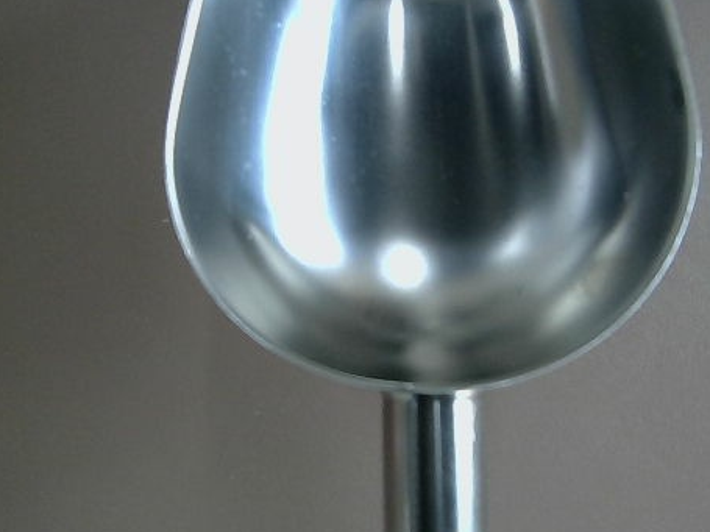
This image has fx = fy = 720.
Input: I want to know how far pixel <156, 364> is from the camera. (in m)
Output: approx. 0.25 meters
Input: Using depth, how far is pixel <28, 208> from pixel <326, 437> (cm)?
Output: approx. 13 centimeters
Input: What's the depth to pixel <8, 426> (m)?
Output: approx. 0.25 meters
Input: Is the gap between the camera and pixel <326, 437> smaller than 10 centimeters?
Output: no
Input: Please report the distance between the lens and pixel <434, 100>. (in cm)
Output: approx. 14 centimeters
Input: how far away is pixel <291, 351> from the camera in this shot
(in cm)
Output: approx. 12 centimeters
